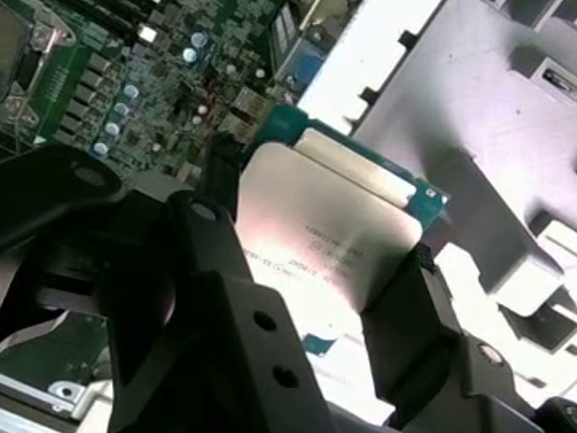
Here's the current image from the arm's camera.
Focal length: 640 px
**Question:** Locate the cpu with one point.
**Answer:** 325,230

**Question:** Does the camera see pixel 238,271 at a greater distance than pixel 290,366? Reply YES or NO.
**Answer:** YES

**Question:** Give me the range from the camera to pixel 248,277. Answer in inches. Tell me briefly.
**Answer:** I'd say 4.1 inches.

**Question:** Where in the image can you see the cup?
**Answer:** I can't find the cup in this picture.

